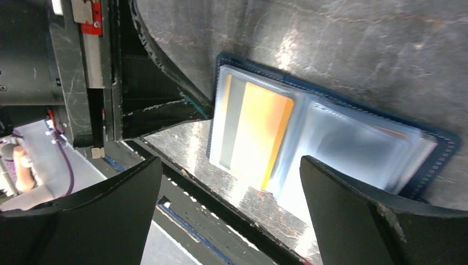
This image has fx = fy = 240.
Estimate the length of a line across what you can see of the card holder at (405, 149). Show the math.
True size ≈ 14.9 cm
Edge pixels: (214, 111), (426, 187)
Size in the image = sqrt((426 - 214)^2 + (187 - 111)^2) = 225 px
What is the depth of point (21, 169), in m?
0.788
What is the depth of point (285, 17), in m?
0.148
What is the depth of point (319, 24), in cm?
13.9
